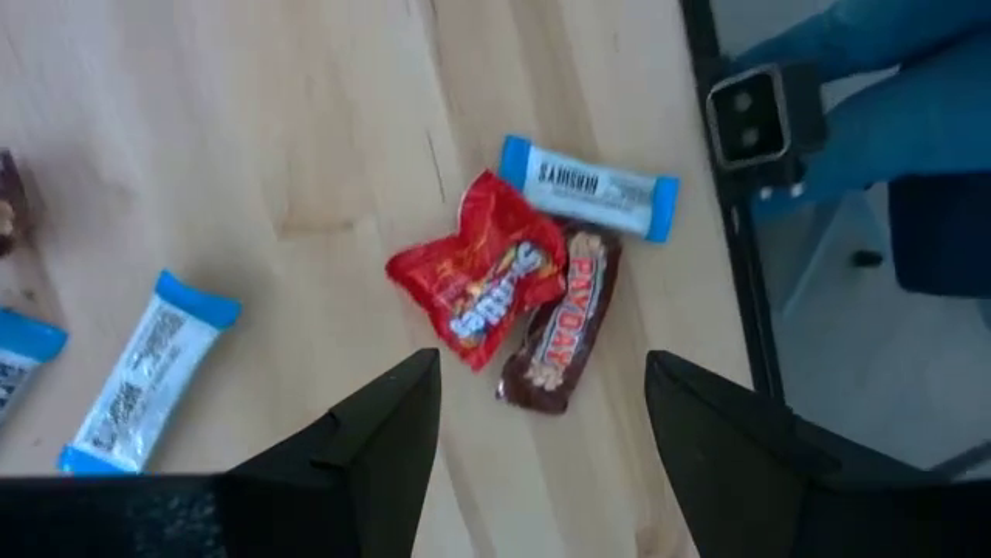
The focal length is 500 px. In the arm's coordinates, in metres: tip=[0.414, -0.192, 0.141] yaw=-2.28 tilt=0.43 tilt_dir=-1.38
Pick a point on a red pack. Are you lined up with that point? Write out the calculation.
Red pack: at (480, 276)
Where the gripper would land: (446, 320)
Offset right in the picture ≈ 0.014 m
Offset up in the picture ≈ 0.020 m
Picture right, in the arm's axes = (cos(yaw), sin(yaw)) = (cos(-2.28), sin(-2.28)) = (-0.651, -0.759)
Picture up, in the arm's axes = (-sin(yaw), cos(yaw)) = (0.759, -0.651)
Move = offset right × picture right + offset up × picture up = 0.014 × (-0.651, -0.759) + 0.020 × (0.759, -0.651) = (0.006, -0.024) m
New position = tip + move = (0.414, -0.192) + (0.006, -0.024) = (0.420, -0.216) m
Distance to move = √(0.006² + (-0.024)²) = 0.025 m
Lined up (within 0.02 m)? 0.025 ≥ 0.02, so no
